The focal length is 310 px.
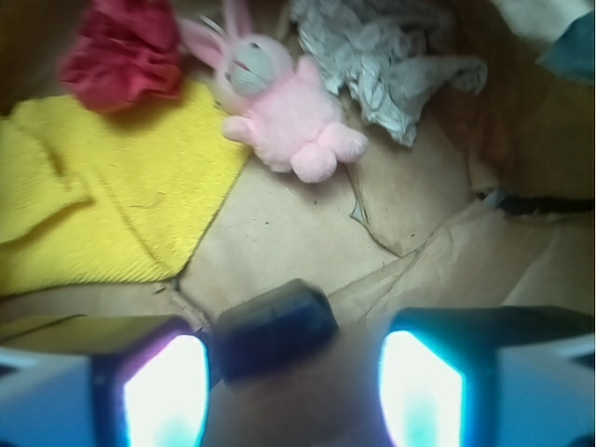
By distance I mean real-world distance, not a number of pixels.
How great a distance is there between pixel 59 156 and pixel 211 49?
9.0 cm

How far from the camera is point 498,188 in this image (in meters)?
0.128

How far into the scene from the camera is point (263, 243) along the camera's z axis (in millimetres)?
154

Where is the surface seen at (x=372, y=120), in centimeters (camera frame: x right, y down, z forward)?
(4.0, -4.7, 13.4)

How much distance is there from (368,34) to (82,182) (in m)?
0.146

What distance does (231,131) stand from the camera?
0.132 meters

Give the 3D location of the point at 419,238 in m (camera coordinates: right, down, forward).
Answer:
(0.067, 0.005, 0.150)

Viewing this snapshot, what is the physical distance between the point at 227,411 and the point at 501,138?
175mm

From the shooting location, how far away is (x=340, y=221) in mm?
154

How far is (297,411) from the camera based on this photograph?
14.5cm

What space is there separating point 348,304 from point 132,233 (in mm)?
108

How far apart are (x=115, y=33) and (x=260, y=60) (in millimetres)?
59

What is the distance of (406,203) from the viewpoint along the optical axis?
151mm

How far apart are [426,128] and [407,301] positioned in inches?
3.36

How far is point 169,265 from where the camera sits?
0.145 meters

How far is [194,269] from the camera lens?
0.153 metres

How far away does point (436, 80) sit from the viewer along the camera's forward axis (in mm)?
121

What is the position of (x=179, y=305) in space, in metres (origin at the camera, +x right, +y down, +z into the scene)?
(-0.051, 0.038, 0.148)
